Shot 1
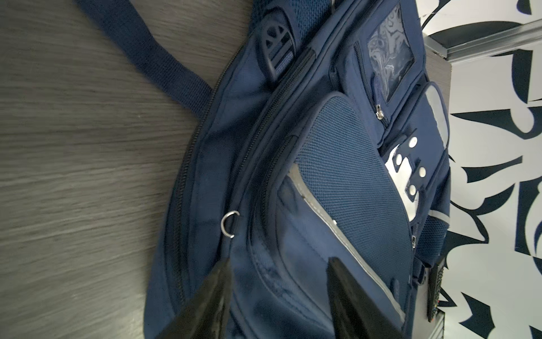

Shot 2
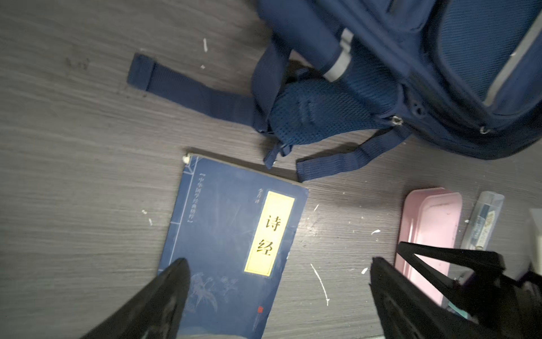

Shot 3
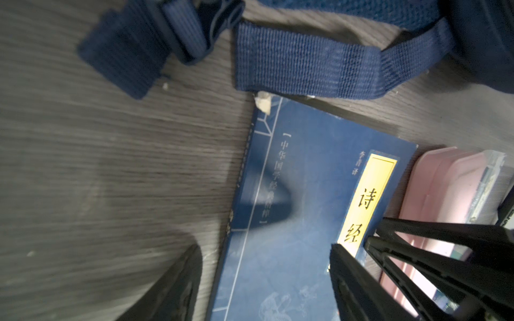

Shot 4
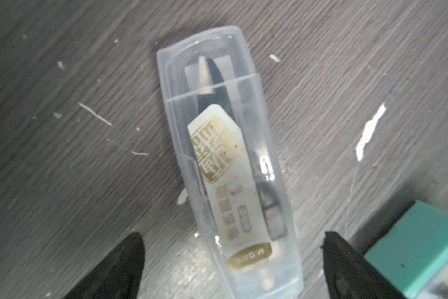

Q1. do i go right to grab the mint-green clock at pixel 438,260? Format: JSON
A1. {"estimate": true}

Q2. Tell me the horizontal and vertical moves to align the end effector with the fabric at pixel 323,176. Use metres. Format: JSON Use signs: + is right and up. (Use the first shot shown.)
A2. {"right_m": 0.04, "up_m": 0.01}

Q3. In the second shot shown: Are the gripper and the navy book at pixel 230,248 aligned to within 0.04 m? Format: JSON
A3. {"estimate": false}

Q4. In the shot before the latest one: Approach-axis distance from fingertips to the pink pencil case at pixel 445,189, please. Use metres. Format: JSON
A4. {"estimate_m": 0.06}

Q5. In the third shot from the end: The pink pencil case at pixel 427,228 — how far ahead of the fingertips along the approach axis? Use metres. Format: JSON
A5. {"estimate_m": 0.13}

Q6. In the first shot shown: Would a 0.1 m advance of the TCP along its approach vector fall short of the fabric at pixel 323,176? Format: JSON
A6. {"estimate": false}

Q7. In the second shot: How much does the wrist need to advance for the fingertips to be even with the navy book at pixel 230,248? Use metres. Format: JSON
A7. {"estimate_m": 0.08}

